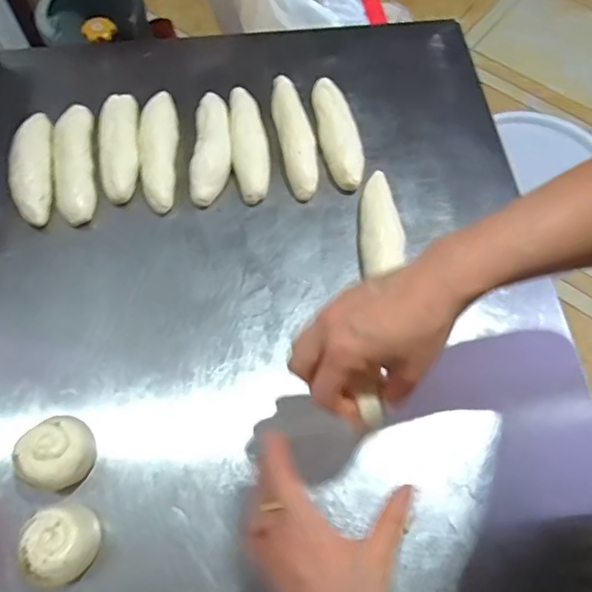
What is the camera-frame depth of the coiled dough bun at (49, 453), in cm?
47.0
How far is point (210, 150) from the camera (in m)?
0.61
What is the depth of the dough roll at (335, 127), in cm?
63.4
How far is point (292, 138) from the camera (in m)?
0.63
